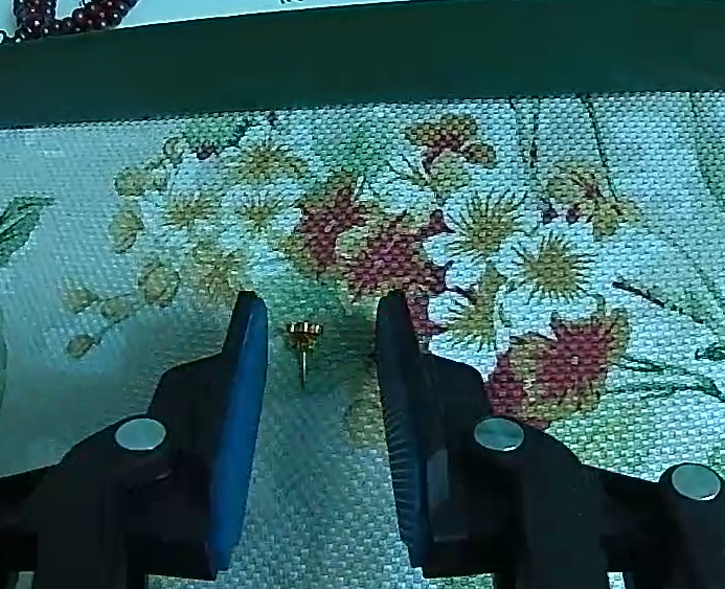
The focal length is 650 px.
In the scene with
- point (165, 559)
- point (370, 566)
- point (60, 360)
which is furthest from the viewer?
point (60, 360)

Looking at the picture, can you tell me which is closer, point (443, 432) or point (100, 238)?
point (443, 432)

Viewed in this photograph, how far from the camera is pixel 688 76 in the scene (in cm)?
14.3

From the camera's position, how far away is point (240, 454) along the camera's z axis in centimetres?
9.1

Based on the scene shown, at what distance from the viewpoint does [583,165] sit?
0.15m

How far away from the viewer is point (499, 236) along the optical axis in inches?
5.61

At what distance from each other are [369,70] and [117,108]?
0.239 feet

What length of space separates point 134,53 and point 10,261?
0.07 metres

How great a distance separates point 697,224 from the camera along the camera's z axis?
136 millimetres

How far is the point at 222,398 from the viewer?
3.69 inches

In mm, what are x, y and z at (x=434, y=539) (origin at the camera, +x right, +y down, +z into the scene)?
(9, 30, 75)

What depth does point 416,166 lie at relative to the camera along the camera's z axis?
152 millimetres

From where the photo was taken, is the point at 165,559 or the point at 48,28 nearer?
the point at 165,559

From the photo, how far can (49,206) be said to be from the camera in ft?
0.53

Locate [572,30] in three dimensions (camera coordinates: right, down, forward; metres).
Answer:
(0.048, -0.057, 0.130)

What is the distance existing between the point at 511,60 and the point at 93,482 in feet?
0.41

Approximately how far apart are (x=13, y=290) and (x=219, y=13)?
4.09 inches

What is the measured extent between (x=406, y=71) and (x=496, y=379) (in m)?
0.07

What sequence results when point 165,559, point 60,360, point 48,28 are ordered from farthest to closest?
1. point 48,28
2. point 60,360
3. point 165,559

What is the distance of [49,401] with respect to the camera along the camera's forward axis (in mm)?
140

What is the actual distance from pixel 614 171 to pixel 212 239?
9.8 centimetres

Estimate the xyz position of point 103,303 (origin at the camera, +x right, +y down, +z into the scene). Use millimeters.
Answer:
(-63, 4, 149)

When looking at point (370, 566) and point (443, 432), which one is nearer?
point (443, 432)
